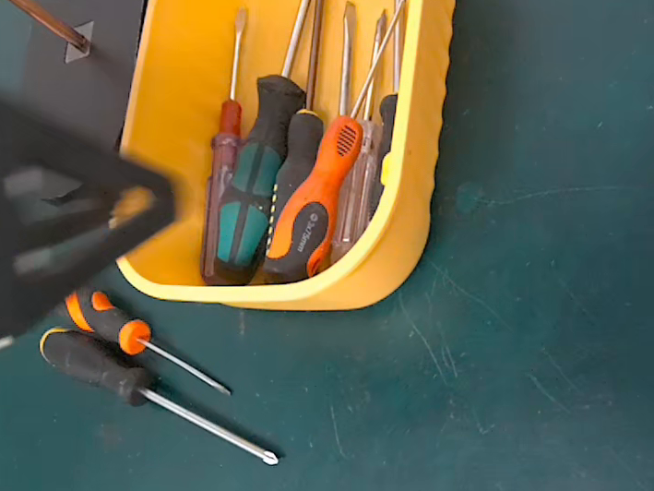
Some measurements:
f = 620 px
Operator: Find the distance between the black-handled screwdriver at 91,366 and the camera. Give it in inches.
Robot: 15
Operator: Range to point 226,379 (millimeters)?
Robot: 345
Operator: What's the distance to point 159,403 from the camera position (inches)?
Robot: 14
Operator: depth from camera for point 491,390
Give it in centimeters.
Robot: 28
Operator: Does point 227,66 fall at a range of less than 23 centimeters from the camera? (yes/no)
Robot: No
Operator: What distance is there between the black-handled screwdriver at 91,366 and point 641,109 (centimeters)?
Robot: 32
